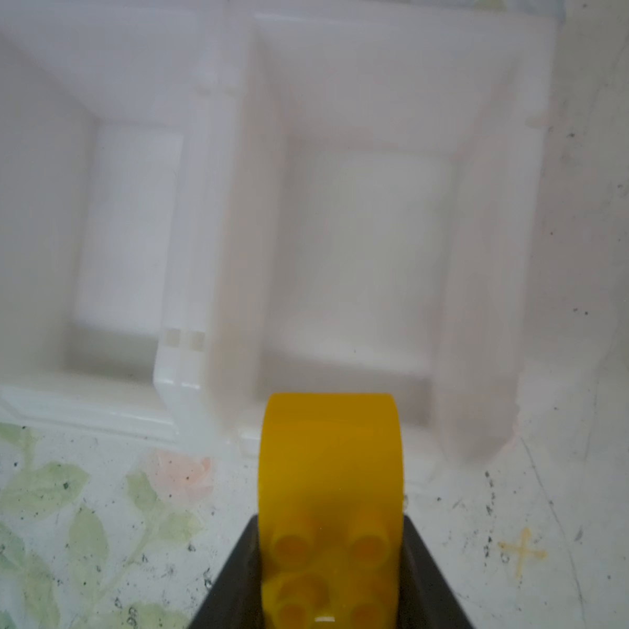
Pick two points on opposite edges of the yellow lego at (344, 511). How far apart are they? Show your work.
Actual size ≈ 3.0 cm
Edge pixels: (258, 511), (402, 511)
Size in the image = 402 − 258 = 144 px
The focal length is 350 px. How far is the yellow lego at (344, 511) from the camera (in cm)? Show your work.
Depth = focal length × actual size ÷ size in the image = 350 × 3.0 ÷ 144 = 7.3 cm
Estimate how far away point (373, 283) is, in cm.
20.0
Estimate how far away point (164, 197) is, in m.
0.210
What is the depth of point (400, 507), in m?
0.074
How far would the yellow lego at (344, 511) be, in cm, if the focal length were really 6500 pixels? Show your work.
Depth = focal length × actual size ÷ size in the image = 6500 × 3.0 ÷ 144 = 135.4 cm
